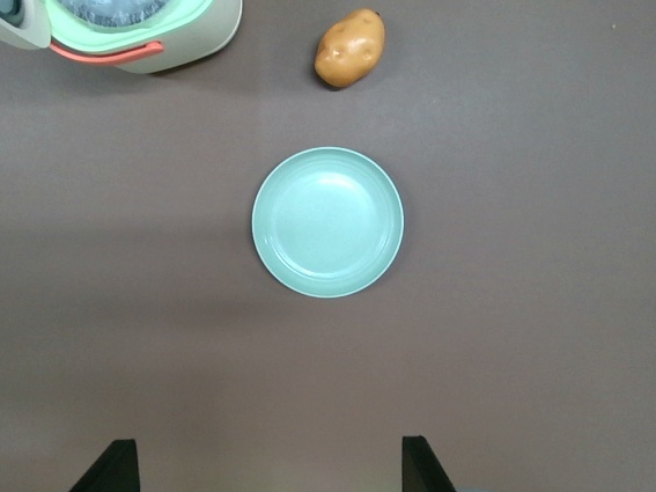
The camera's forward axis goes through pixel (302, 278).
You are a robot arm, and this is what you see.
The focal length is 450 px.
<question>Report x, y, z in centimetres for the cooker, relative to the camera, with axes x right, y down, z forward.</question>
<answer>(-12.2, -24.2, 42.7)</answer>
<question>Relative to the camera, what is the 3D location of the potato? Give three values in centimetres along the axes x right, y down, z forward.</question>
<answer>(5.4, -26.3, 50.8)</answer>
